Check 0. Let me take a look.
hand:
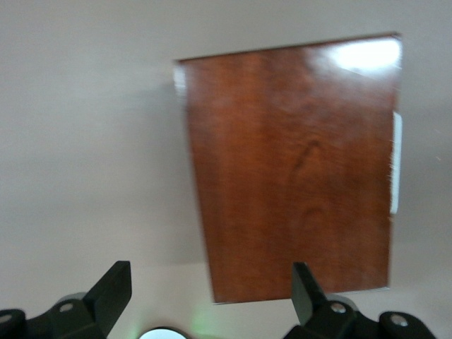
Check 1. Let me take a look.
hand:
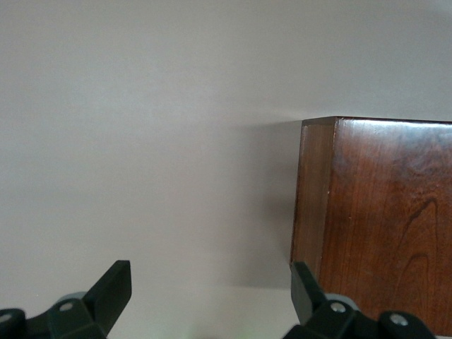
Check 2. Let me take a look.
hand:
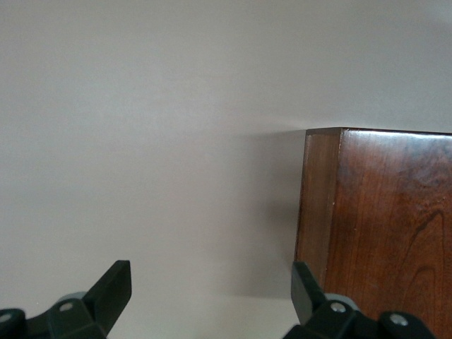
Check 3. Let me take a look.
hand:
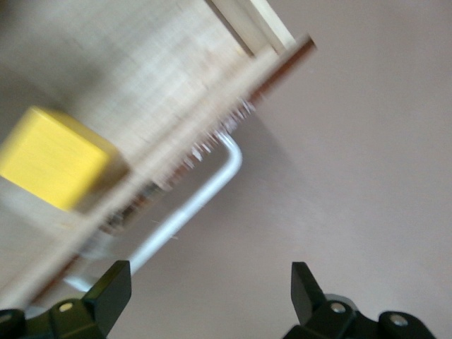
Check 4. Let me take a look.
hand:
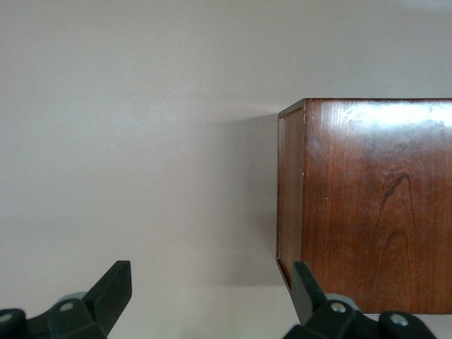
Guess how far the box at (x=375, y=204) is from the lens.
42.0 cm.
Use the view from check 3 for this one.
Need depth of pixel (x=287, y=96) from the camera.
37.4 cm.
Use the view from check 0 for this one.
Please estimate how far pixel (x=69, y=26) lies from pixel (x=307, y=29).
44.2 cm.
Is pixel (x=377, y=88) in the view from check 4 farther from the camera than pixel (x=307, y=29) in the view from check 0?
Yes.
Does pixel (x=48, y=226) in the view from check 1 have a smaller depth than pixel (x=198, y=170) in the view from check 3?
No.
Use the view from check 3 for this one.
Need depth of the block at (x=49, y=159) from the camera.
17.4 cm.
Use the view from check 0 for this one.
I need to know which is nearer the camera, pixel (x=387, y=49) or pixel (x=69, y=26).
Pixel (x=387, y=49).
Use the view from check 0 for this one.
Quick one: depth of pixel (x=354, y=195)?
35.6 cm.
